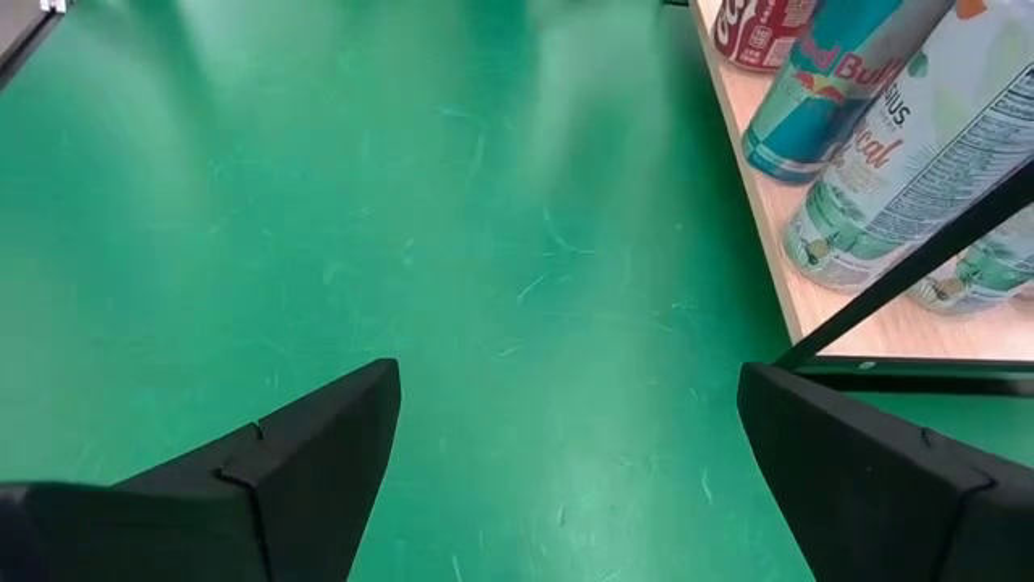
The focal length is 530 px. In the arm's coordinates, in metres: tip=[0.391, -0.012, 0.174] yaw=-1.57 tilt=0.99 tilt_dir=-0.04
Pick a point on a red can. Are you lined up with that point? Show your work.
Red can: at (769, 26)
Going straight down, the gripper lands at: (518, 545)
Error right in the image ≈ 0.163 m
Error up in the image ≈ 0.310 m
Image right, in the arm's axes = (cos(yaw), sin(yaw)) = (cos(-1.57), sin(-1.57)) = (0.001, -1.000)
Image up, in the arm's axes = (-sin(yaw), cos(yaw)) = (1.000, 0.001)
Move = error right × image right + error up × image up = 0.163 × (0.001, -1.000) + 0.310 × (1.000, 0.001) = (0.310, -0.163) m
New position = tip + move = (0.391, -0.012) + (0.310, -0.163) = (0.701, -0.175) m
Length of the move = √(0.310² + (-0.163)²) = 0.350 m
Lined up (within 0.02 m)? 0.350 ≥ 0.02, so no
